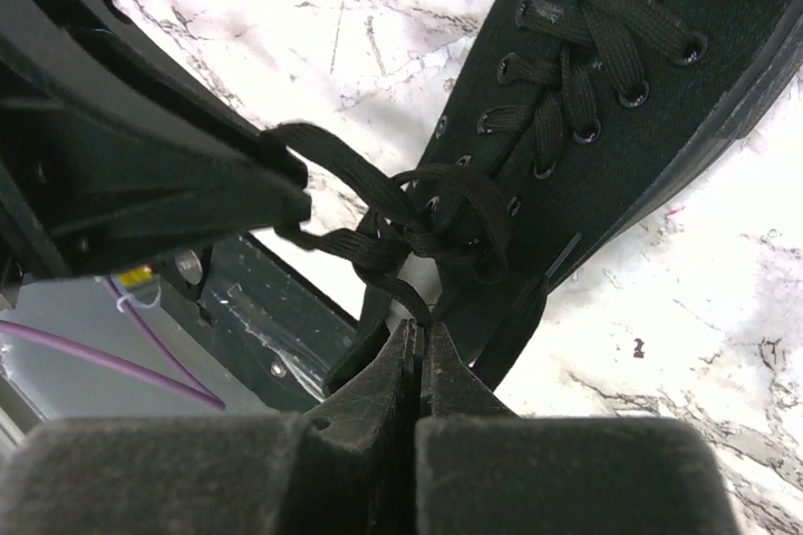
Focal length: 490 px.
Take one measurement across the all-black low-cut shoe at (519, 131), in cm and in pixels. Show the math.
Actual size ≈ 7.6 cm
Opposite edges: (461, 73), (621, 232)
Apparent size = √((621 − 461)² + (232 − 73)²) = 226 px
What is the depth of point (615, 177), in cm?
15.2
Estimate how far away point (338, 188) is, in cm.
26.1
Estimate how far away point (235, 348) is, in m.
0.365
